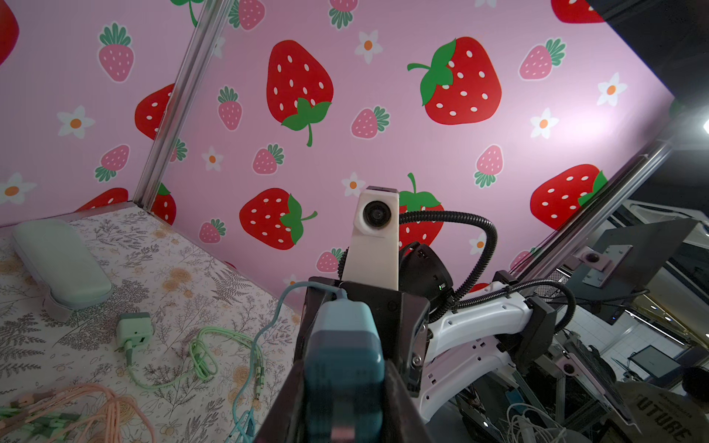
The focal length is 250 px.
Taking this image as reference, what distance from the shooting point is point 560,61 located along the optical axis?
0.549m

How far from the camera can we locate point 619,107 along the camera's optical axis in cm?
56.8

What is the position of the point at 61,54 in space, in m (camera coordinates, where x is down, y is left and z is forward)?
(-0.263, 0.443, 0.389)

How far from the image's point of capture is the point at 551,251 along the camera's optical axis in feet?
2.167

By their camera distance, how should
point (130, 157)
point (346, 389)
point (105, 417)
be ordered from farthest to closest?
point (130, 157) > point (105, 417) > point (346, 389)

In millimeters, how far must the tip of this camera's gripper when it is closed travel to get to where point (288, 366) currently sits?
534

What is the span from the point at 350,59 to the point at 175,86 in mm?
431

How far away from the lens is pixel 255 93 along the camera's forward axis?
2.047 feet

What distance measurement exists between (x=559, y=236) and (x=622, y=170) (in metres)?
0.194

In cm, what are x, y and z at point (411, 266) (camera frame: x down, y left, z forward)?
(3.7, -7.7, 28.2)

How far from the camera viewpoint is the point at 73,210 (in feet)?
1.810

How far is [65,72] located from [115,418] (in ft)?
1.670

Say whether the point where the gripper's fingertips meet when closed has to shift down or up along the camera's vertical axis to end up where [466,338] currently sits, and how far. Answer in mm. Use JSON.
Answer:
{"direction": "down", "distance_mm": 95}

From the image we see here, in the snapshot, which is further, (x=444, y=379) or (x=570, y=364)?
(x=570, y=364)

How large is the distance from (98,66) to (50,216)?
305 mm

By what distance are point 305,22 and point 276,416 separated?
71.4 centimetres

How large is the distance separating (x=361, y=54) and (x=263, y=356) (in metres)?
0.679

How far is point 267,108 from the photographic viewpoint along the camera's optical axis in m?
0.631

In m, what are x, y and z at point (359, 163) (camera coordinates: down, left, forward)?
(-0.168, -0.041, 0.650)

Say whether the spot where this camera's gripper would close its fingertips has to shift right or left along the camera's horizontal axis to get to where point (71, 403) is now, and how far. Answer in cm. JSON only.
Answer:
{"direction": "left", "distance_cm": 34.8}

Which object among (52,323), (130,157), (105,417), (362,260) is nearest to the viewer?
(362,260)

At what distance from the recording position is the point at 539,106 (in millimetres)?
579

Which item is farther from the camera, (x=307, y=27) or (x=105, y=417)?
(x=307, y=27)

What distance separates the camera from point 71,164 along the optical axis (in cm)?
49.5

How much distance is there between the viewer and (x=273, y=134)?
0.648m

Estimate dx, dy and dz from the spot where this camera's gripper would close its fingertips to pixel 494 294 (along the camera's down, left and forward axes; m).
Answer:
(0.038, -0.232, 0.285)

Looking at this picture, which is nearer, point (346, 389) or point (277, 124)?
point (346, 389)
